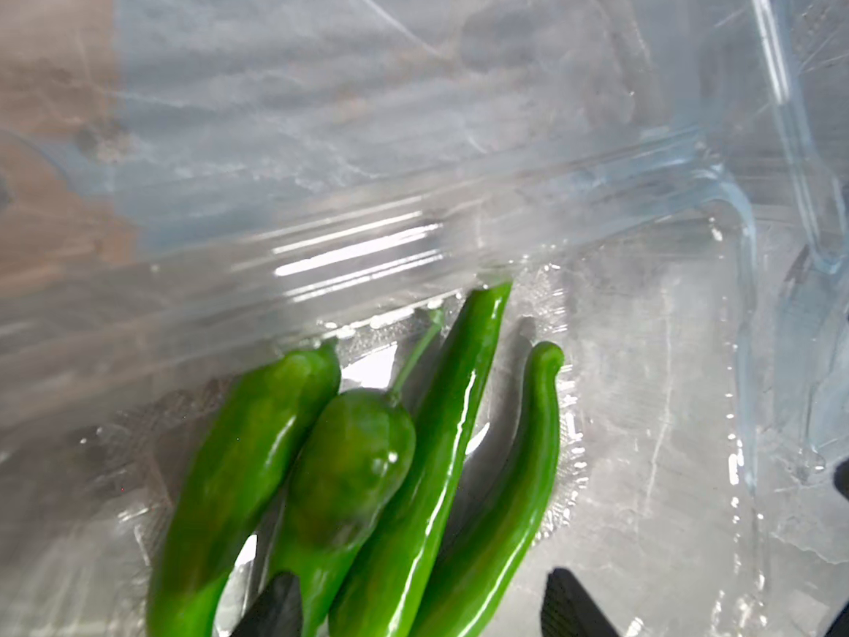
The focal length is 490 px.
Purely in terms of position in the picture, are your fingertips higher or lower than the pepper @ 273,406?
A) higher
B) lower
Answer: B) lower
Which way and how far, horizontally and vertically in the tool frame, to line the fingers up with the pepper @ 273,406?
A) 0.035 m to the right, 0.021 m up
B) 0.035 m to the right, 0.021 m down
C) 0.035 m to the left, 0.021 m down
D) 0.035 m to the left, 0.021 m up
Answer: D) 0.035 m to the left, 0.021 m up
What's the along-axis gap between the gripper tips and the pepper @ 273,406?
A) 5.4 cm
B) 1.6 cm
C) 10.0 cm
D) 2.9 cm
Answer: D) 2.9 cm
